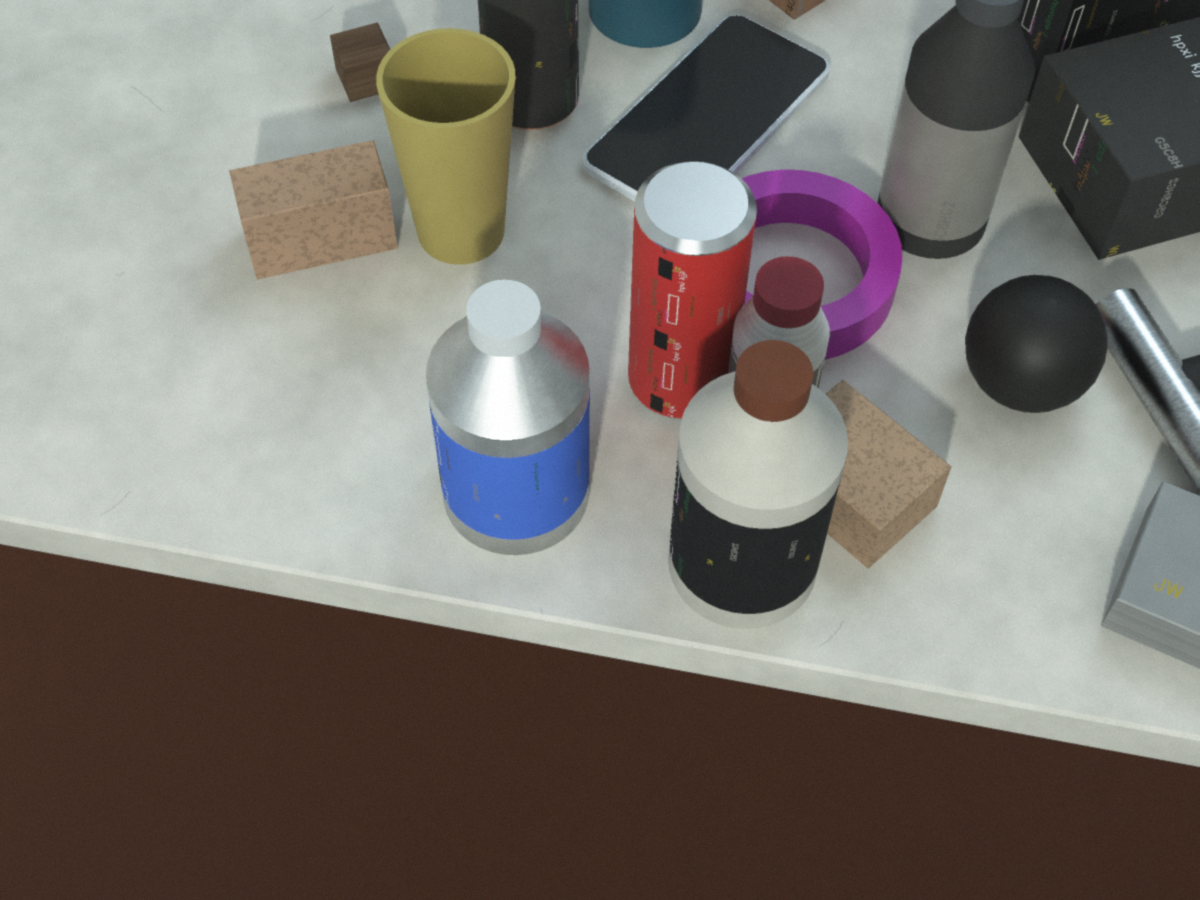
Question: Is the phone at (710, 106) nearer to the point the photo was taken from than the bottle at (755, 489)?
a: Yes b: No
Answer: b: No

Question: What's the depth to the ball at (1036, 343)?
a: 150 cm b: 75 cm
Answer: b: 75 cm

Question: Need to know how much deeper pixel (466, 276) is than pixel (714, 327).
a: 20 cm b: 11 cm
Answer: b: 11 cm

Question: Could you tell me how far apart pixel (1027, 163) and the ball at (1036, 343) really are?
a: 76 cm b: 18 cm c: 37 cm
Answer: b: 18 cm

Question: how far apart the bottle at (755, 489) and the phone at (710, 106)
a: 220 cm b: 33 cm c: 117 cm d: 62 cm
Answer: b: 33 cm

